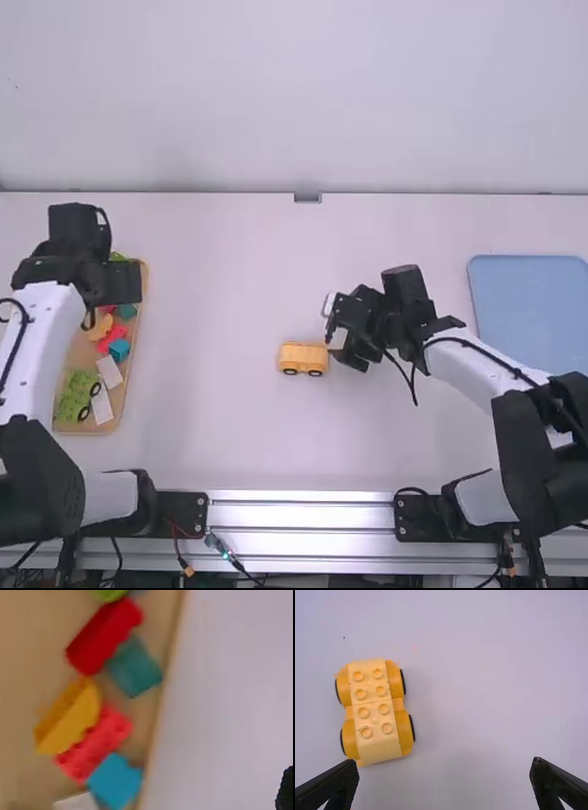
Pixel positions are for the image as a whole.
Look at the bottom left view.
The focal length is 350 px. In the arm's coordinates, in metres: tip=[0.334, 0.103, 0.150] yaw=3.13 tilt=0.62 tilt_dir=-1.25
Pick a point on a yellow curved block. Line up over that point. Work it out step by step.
Yellow curved block: at (69, 716)
Going straight down, the gripper lands at: (164, 734)
Gap right in the image ≈ -0.064 m
Gap up in the image ≈ 0.014 m
Image right, in the arm's axes = (cos(yaw), sin(yaw)) = (cos(3.13), sin(3.13)) = (-1.000, 0.012)
Image up, in the arm's axes = (-sin(yaw), cos(yaw)) = (-0.012, -1.000)
Move = gap right × image right + gap up × image up = -0.064 × (-1.000, 0.012) + 0.014 × (-0.012, -1.000) = (0.064, -0.015) m
Goal = tip + move = (0.334, 0.103) + (0.064, -0.015) = (0.398, 0.088) m
Length of the move = √(0.064² + (-0.015)²) = 0.066 m
Lined up to begin with (within 0.02 m)? 0.066 ≥ 0.02, so no
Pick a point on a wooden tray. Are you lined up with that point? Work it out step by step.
Wooden tray: at (13, 639)
Going straight down, the gripper lands at: (164, 734)
Gap right in the image ≈ -0.125 m
Gap up in the image ≈ 0.079 m
Image right, in the arm's axes = (cos(yaw), sin(yaw)) = (cos(3.13), sin(3.13)) = (-1.000, 0.012)
Image up, in the arm's axes = (-sin(yaw), cos(yaw)) = (-0.012, -1.000)
Move = gap right × image right + gap up × image up = -0.125 × (-1.000, 0.012) + 0.079 × (-0.012, -1.000) = (0.124, -0.081) m
Goal = tip + move = (0.334, 0.103) + (0.124, -0.081) = (0.458, 0.022) m
Length of the move = √(0.124² + (-0.081)²) = 0.148 m
Lined up (within 0.02 m)? 0.148 ≥ 0.02, so no
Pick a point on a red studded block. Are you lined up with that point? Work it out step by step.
Red studded block: at (96, 745)
Going straight down, the gripper lands at: (164, 734)
Gap right in the image ≈ -0.050 m
Gap up in the image ≈ -0.008 m
Image right, in the arm's axes = (cos(yaw), sin(yaw)) = (cos(3.13), sin(3.13)) = (-1.000, 0.012)
Image up, in the arm's axes = (-sin(yaw), cos(yaw)) = (-0.012, -1.000)
Move = gap right × image right + gap up × image up = -0.050 × (-1.000, 0.012) + (-0.008) × (-0.012, -1.000) = (0.050, 0.007) m
Goal = tip + move = (0.334, 0.103) + (0.050, 0.007) = (0.384, 0.110) m
Length of the move = √(0.050² + 0.007²) = 0.050 m
Lined up (within 0.02 m)? 0.050 ≥ 0.02, so no
